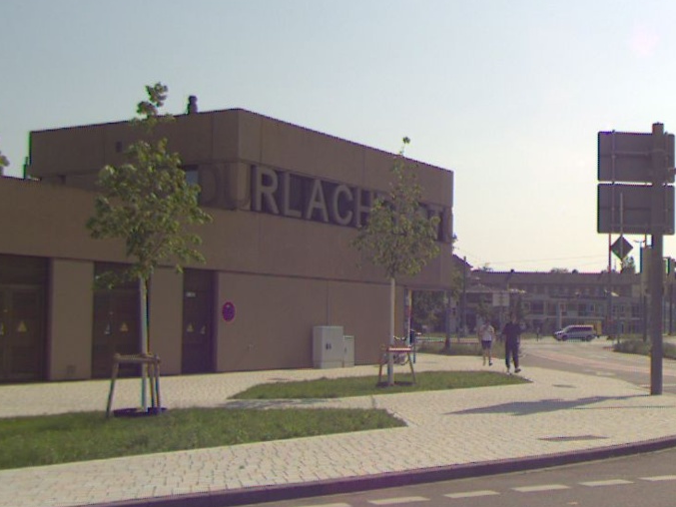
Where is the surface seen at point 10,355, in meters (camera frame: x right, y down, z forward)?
(-7.40, 2.30, 24.36)

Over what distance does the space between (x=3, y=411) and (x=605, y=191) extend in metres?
13.6

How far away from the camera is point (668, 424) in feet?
42.1

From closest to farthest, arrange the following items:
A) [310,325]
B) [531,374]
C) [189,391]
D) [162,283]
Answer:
[189,391]
[531,374]
[162,283]
[310,325]

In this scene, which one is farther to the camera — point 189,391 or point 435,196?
point 435,196

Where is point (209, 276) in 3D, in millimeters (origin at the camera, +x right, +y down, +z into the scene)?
(-3568, 656, 29356)

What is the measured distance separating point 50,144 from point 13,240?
35.9ft

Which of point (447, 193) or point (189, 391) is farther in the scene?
point (447, 193)

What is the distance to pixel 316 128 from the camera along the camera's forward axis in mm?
33472

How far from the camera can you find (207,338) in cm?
2927

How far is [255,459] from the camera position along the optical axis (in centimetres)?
1008

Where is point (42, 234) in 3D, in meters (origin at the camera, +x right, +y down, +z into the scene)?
(-6.78, -0.40, 24.78)

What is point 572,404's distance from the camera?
16.7 metres

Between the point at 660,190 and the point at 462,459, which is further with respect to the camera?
the point at 660,190

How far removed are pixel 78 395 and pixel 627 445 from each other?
12.6 meters

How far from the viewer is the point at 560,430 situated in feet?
40.6

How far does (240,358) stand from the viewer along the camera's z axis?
3022 cm

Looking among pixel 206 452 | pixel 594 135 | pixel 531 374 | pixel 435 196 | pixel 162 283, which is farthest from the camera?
pixel 435 196

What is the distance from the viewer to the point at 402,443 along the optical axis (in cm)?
1144

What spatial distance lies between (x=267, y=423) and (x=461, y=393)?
21.9ft

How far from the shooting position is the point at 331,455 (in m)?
10.3

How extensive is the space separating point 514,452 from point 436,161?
30.1m

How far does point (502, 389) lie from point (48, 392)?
30.3 ft
